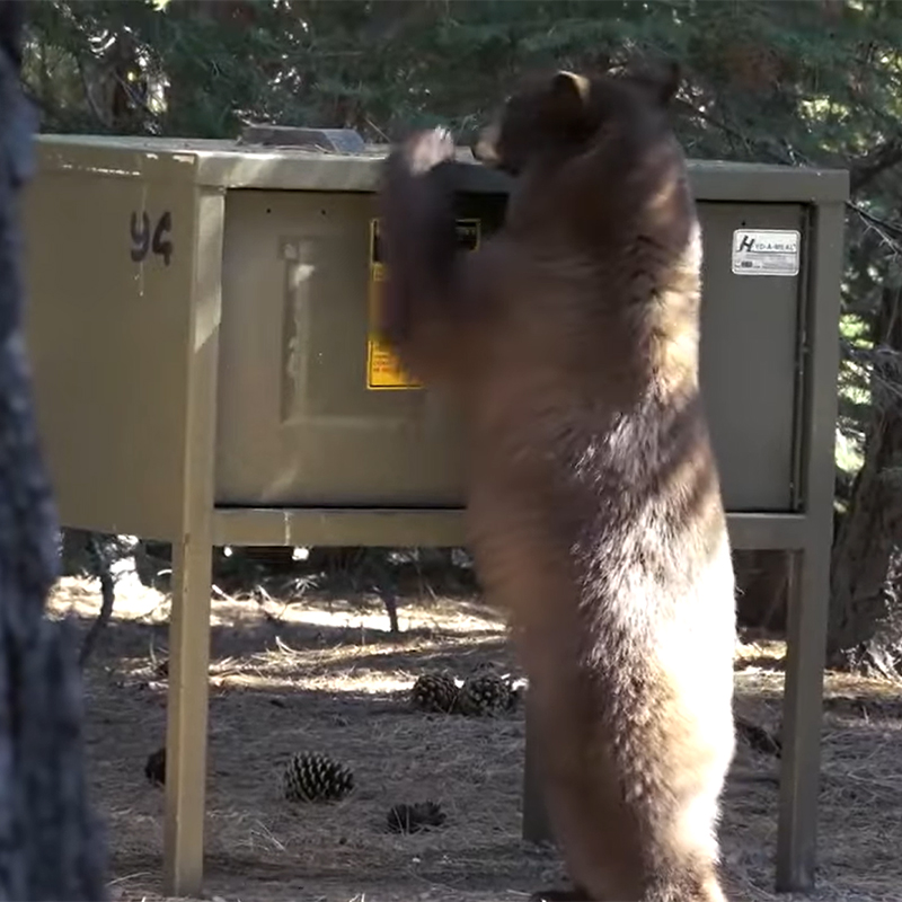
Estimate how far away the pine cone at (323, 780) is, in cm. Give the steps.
Edges: (282, 777), (353, 777)
True span ≈ 23.5 cm
Span in pixels = 353 − 282 = 71 px
Focal length ≈ 4190 px
Depth = focal length × true span / span in pixels = 4190 × 23.5 / 71 = 1386.8 cm
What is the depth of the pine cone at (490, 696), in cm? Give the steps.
Edges: (458, 695), (516, 695)
True span ≈ 23.0 cm
Span in pixels = 516 − 458 = 58 px
Depth = focal length × true span / span in pixels = 4190 × 23.0 / 58 = 1661.6 cm
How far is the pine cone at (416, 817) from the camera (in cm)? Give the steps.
Edges: (386, 820), (445, 814)
True span ≈ 18.9 cm
Span in pixels = √((445 − 386)² + (820 − 814)²) = 59 px
Depth = focal length × true span / span in pixels = 4190 × 18.9 / 59 = 1342.2 cm
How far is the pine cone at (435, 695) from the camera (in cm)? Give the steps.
Edges: (410, 693), (460, 693)
True span ≈ 19.6 cm
Span in pixels = 460 − 410 = 50 px
Depth = focal length × true span / span in pixels = 4190 × 19.6 / 50 = 1642.5 cm
